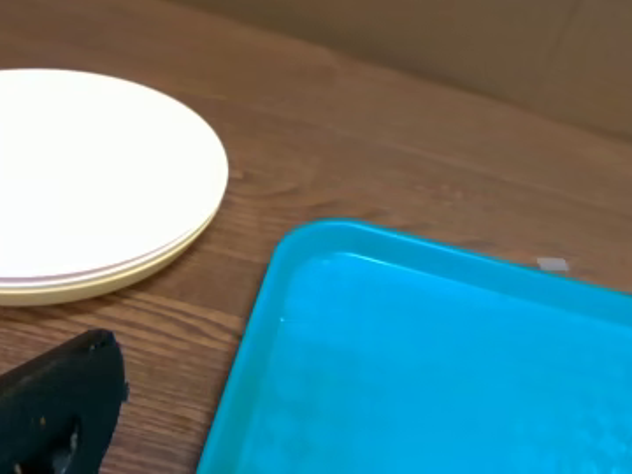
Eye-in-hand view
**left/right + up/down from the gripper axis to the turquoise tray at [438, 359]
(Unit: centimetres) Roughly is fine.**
right 2 cm, down 16 cm

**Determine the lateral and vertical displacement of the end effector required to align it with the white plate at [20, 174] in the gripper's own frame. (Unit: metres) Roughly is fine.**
left 0.21 m, down 0.08 m

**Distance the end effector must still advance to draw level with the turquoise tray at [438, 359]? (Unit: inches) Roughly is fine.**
6 in

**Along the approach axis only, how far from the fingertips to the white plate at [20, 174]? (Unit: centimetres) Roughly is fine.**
21 cm

